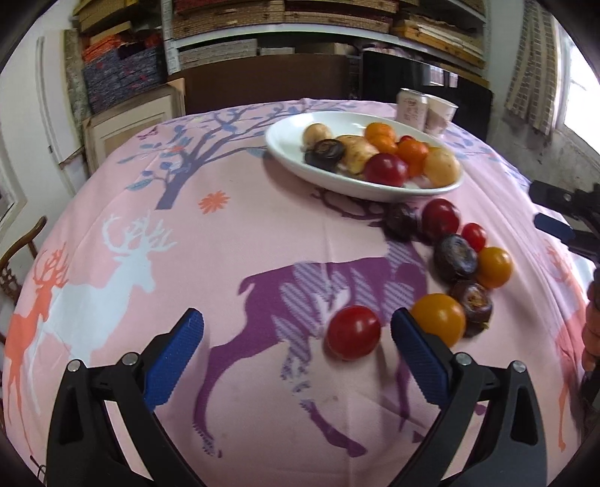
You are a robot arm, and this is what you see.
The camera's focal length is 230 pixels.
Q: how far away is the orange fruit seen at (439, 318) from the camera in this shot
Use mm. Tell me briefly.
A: Estimated at 101 mm.
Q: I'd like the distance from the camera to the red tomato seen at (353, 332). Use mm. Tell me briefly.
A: The camera is 110 mm from the red tomato seen at (353, 332).
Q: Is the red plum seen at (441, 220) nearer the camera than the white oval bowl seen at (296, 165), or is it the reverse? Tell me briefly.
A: That would be the red plum.
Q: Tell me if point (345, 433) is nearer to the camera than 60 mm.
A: Nope
